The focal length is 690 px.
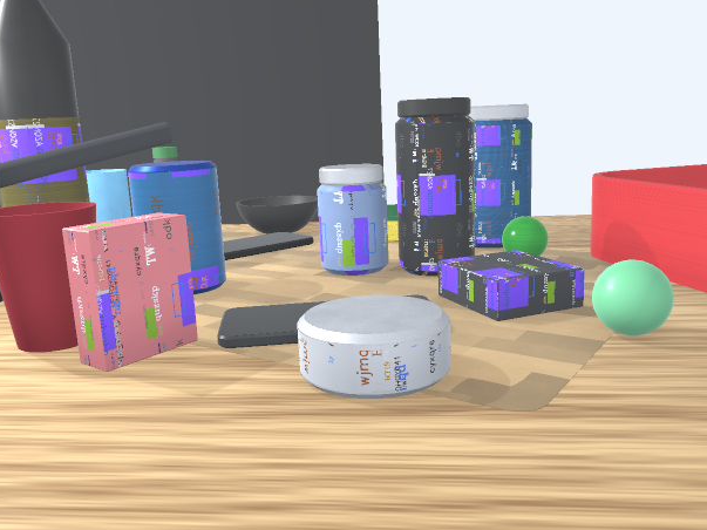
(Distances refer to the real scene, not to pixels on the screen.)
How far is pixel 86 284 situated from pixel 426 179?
0.30m

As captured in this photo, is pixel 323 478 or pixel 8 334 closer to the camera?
pixel 323 478

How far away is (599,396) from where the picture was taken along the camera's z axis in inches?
13.59

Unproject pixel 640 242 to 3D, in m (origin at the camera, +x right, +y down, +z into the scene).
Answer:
(0.246, -0.020, 0.591)

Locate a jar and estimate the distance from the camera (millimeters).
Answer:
(353, 219), 615 millimeters

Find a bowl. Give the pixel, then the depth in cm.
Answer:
(278, 213), 84.9 cm

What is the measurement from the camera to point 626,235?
1.996ft

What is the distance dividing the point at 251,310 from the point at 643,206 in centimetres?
33.9

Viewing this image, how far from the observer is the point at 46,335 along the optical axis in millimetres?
450

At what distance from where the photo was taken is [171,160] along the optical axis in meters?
0.86

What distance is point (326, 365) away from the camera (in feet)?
1.17

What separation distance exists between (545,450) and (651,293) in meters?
0.16

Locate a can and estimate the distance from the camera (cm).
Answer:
[374, 346], 34.4 cm

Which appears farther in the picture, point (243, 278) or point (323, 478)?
point (243, 278)

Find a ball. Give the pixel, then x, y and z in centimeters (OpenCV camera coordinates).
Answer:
(525, 236), at (15.9, -2.6, 63.5)

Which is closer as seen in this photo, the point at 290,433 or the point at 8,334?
the point at 290,433

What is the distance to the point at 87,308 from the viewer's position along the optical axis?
0.41 meters

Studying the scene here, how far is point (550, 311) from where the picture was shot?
0.49 m

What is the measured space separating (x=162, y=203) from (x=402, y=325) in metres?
0.29

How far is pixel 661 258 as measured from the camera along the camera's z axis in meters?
0.57

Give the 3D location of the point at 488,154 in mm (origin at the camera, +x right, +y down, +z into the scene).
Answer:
(137, -113, 704)
